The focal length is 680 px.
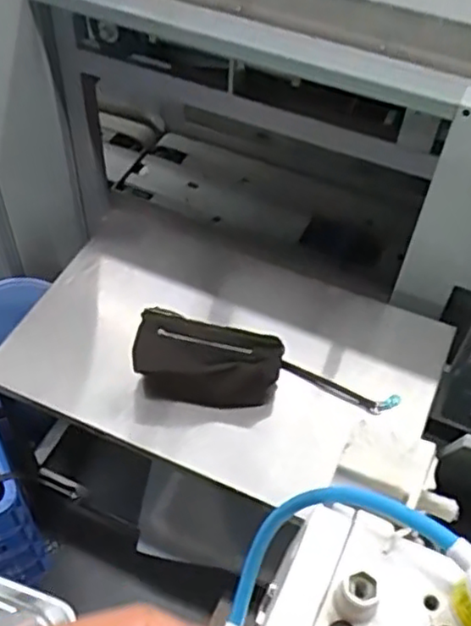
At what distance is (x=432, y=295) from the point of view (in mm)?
1326

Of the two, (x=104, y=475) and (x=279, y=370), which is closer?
(x=279, y=370)

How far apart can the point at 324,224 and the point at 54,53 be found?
72.4 centimetres

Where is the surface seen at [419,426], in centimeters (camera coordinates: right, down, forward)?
(29.3, 18.2, 107.8)

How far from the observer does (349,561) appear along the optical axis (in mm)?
305

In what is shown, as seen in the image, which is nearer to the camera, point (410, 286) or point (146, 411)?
point (146, 411)

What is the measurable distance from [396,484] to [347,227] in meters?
1.379

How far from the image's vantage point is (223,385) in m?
1.056

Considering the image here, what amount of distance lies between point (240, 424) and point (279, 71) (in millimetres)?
641

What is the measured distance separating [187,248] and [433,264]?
639mm

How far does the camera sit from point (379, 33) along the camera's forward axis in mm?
1153

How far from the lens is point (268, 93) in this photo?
135.4 cm

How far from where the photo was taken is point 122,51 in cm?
136.1

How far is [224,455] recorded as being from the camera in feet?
3.537

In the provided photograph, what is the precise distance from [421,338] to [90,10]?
808mm

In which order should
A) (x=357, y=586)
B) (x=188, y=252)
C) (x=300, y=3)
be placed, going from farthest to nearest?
(x=188, y=252)
(x=300, y=3)
(x=357, y=586)

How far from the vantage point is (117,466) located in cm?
134.3

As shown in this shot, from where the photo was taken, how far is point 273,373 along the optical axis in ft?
3.572

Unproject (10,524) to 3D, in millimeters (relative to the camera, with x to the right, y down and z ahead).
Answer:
(-386, 362, 1121)

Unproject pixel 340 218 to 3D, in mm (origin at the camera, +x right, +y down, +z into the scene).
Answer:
(255, -229, 1686)

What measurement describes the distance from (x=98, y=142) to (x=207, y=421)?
865 mm

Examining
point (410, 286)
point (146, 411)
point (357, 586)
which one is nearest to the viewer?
point (357, 586)

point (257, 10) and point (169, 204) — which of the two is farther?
point (169, 204)
